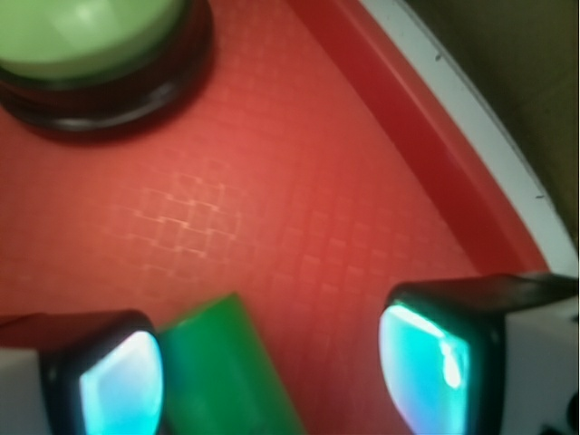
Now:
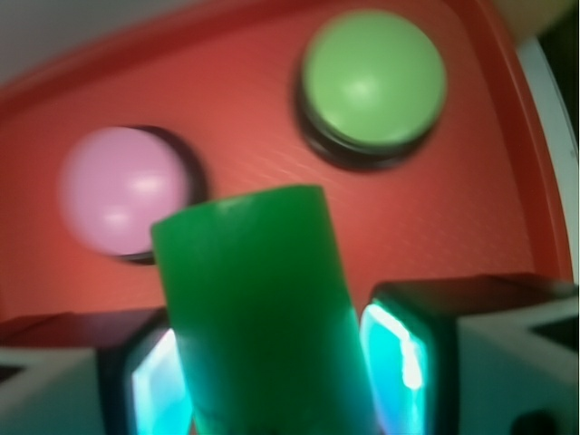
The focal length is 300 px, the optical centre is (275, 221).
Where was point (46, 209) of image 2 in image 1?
out of view
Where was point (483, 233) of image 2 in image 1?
[328, 180]
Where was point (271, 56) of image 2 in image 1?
out of view
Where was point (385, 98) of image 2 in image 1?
out of view
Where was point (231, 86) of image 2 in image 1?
out of view
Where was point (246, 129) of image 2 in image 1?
out of view
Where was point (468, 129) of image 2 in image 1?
[254, 39]
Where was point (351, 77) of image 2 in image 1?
out of view
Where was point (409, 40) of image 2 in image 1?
out of view
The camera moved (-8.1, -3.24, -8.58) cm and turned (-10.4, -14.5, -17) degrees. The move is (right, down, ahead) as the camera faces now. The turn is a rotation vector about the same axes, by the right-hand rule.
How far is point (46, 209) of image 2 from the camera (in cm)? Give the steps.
Match in image 1: out of view, so can't triangulate
Estimated depth ≈ 21.5 cm
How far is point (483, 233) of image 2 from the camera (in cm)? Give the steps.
Match in image 1: (328, 180)
Lens distortion: too large to triangulate
Estimated depth ≈ 18.9 cm
